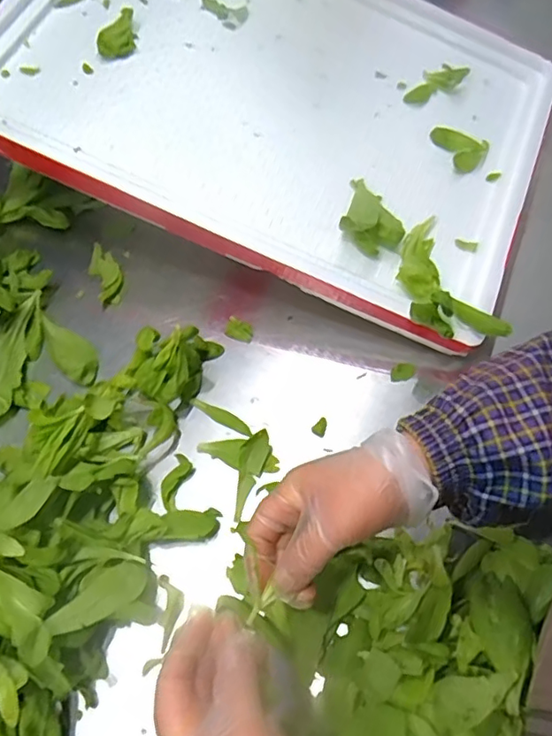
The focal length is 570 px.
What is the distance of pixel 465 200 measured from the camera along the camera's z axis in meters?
0.592

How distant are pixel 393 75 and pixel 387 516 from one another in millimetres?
507

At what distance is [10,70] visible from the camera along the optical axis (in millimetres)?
557

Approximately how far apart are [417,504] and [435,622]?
0.493ft

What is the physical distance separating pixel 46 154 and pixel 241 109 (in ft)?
0.619

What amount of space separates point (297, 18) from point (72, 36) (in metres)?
0.236

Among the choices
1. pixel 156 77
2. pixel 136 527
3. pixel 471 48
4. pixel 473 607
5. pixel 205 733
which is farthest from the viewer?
pixel 471 48

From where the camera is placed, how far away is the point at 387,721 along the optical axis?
0.388 metres

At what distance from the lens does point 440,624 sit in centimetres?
40.9

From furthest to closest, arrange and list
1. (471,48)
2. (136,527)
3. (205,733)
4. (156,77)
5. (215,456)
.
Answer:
(471,48) → (156,77) → (215,456) → (136,527) → (205,733)

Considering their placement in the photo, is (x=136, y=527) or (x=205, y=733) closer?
(x=205, y=733)

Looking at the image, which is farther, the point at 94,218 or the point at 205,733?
the point at 94,218

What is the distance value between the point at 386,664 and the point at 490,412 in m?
0.214

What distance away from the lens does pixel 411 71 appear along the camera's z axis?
629 mm

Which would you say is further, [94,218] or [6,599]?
[94,218]

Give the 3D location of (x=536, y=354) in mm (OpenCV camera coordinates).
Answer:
(164, -8, 350)

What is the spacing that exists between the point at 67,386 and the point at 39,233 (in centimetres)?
21.3

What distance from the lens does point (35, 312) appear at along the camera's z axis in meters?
0.607

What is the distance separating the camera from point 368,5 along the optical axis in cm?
63.0

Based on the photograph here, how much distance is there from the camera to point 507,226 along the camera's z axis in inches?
23.29

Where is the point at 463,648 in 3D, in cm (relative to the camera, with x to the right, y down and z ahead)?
(13.5, 20.3, 39.8)

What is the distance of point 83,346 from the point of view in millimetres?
591

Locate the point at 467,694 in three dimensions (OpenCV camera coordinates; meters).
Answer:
(0.128, 0.219, 0.368)
